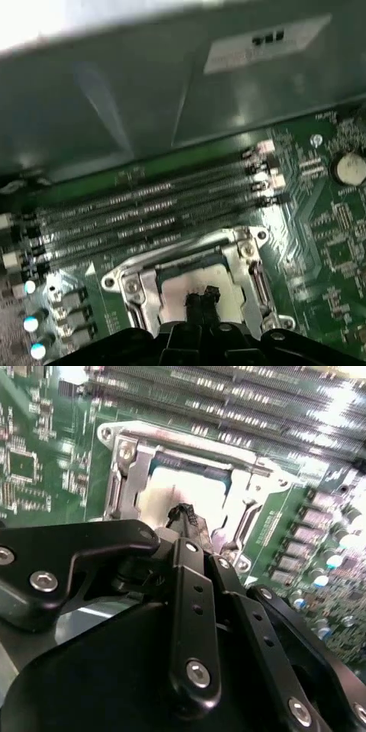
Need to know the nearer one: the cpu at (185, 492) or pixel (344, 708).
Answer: Pixel (344, 708) is in front.
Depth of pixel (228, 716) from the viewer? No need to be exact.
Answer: 68 millimetres from the camera.
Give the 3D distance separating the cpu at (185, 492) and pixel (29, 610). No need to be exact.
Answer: Looks like 110 millimetres.
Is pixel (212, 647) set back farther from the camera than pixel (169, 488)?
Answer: Nope
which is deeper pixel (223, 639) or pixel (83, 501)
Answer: Pixel (83, 501), it's more distant.
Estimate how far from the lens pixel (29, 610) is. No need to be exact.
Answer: Looks like 66 millimetres.
